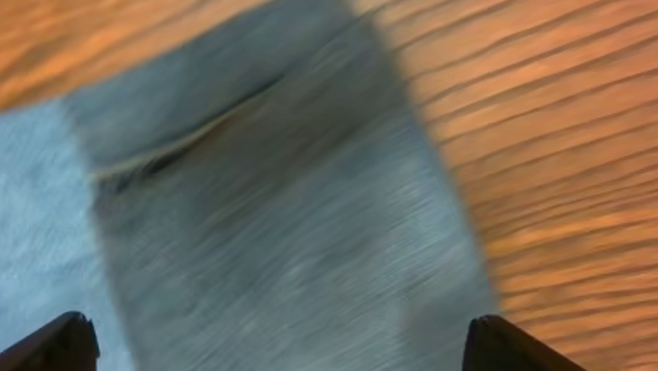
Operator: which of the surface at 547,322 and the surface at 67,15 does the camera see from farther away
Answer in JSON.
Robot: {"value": "surface at 547,322"}
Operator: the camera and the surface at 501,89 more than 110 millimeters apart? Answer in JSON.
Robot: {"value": true}
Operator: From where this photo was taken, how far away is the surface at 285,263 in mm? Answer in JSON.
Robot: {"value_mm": 201}
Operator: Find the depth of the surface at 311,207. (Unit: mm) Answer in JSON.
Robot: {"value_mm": 196}
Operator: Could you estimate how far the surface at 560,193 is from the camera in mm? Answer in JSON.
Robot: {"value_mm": 197}
